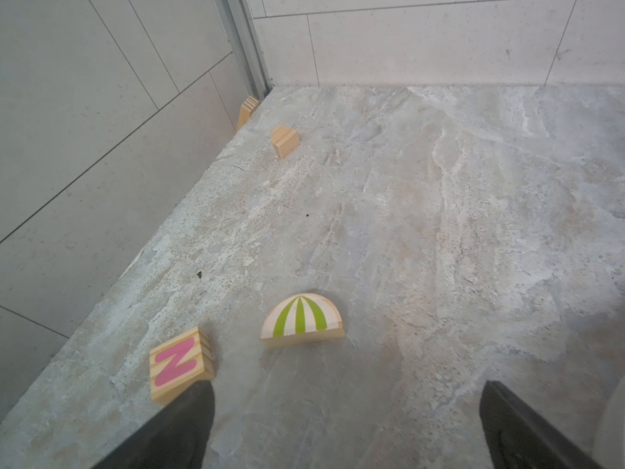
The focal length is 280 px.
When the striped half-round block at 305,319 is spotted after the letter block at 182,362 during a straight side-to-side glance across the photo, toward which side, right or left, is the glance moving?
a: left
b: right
b
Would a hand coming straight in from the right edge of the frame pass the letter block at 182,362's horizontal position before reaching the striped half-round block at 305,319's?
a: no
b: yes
a
